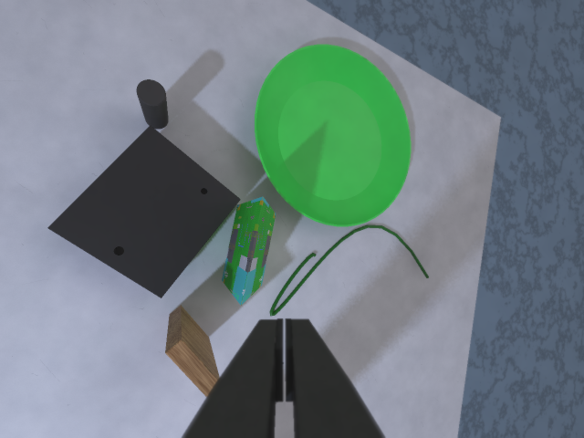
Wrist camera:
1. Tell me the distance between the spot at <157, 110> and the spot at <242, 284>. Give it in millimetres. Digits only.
201
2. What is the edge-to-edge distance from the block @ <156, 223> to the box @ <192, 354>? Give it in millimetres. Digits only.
30
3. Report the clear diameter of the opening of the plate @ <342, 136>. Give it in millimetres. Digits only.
267
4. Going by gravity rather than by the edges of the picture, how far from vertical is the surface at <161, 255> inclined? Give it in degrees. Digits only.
90
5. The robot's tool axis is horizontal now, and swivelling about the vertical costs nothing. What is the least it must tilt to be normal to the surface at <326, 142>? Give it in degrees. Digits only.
90
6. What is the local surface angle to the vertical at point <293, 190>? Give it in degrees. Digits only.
61
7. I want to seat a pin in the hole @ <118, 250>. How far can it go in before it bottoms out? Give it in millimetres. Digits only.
10
